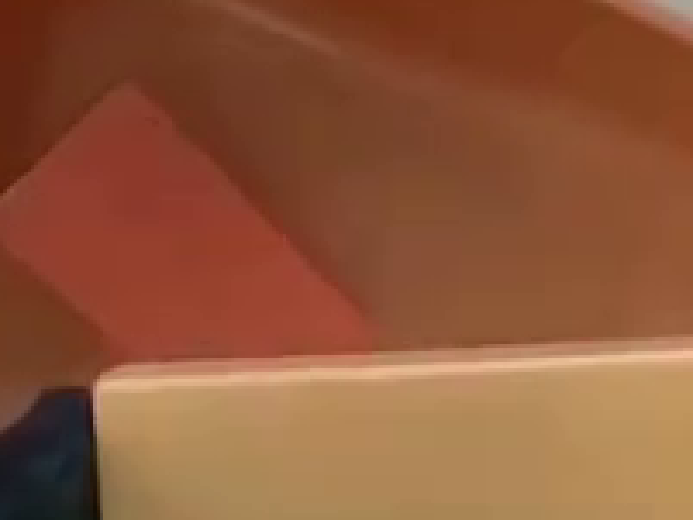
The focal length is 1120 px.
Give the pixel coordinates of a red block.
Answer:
(170, 232)

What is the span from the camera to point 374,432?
9.4 centimetres

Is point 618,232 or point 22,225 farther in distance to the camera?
point 618,232

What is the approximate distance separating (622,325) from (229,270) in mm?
82

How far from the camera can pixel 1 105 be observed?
0.165 meters

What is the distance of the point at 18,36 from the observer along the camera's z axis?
0.164 meters

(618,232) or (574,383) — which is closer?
(574,383)

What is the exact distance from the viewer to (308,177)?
0.603 ft

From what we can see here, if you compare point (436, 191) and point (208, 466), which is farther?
point (436, 191)

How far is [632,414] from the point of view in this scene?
93mm

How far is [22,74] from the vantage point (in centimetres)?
16.6

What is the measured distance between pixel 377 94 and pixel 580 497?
0.105m

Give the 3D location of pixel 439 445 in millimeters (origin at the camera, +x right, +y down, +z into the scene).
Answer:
(8, 16, 94)

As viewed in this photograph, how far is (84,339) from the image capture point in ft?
0.567

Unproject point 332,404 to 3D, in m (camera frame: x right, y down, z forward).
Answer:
(-0.001, 0.012, 0.094)

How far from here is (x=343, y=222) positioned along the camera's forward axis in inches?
7.39

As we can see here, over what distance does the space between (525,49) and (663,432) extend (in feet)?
0.298
